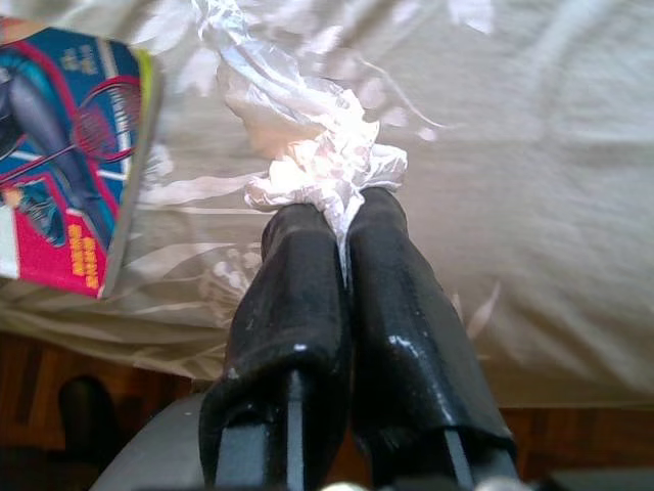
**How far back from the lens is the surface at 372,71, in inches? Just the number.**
9.8

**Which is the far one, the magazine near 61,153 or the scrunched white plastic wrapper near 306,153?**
magazine

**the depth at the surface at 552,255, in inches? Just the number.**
9.7

